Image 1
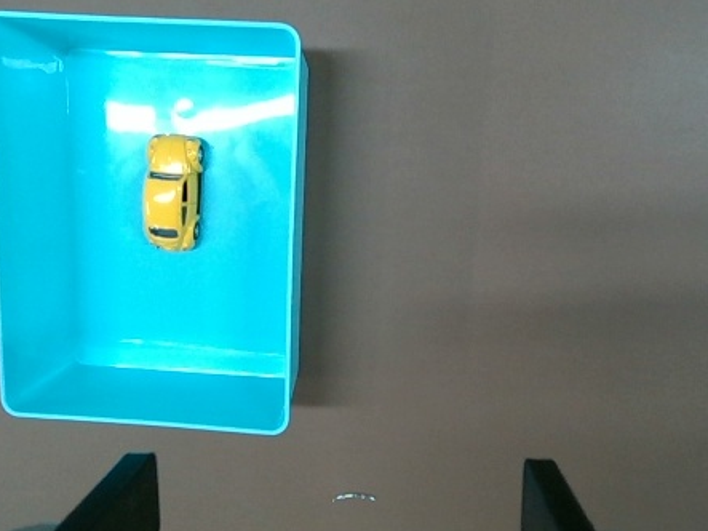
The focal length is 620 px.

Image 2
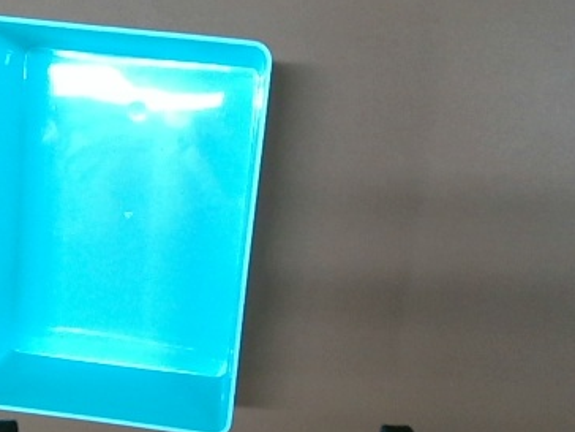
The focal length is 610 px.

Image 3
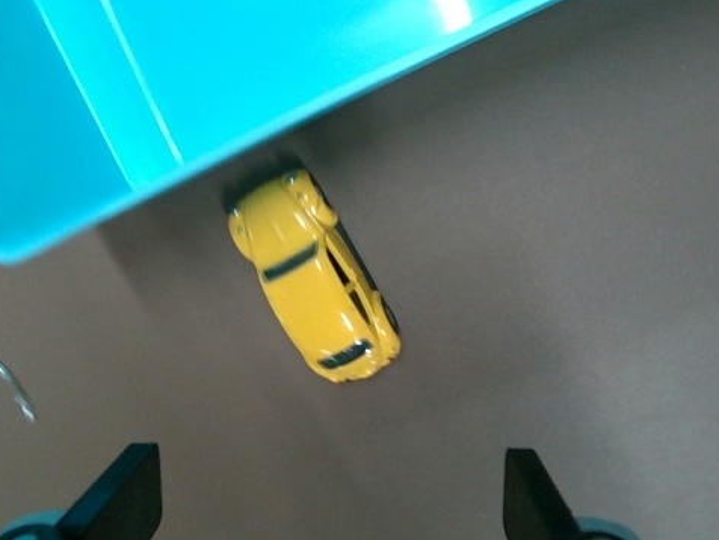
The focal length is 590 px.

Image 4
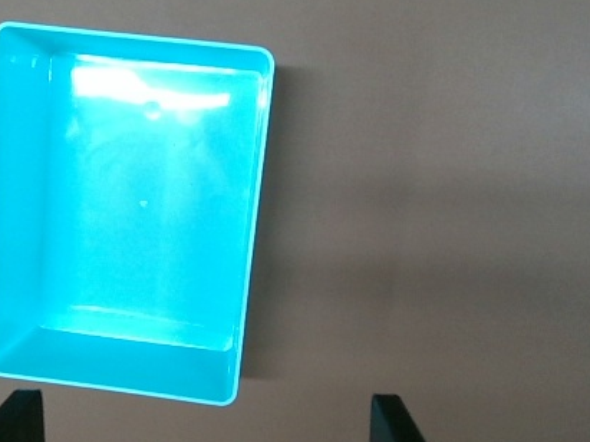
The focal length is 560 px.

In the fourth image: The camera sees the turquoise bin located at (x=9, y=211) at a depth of 502 millimetres.
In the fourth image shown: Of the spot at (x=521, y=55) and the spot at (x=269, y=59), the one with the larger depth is the spot at (x=521, y=55).
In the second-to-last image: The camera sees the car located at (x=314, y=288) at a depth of 265 millimetres.
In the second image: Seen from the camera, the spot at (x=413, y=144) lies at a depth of 577 millimetres.
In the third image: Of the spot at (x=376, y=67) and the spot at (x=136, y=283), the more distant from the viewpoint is the spot at (x=136, y=283).
